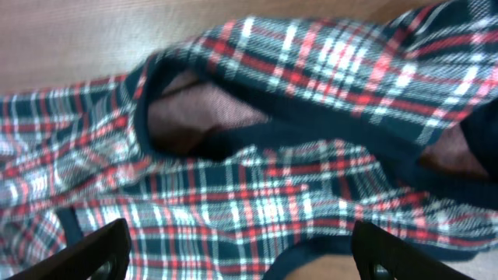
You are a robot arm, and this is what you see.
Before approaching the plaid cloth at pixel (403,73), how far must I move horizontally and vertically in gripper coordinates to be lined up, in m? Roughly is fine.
0.08 meters to the right, 0.05 meters up
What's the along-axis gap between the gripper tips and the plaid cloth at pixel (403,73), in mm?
62 millimeters
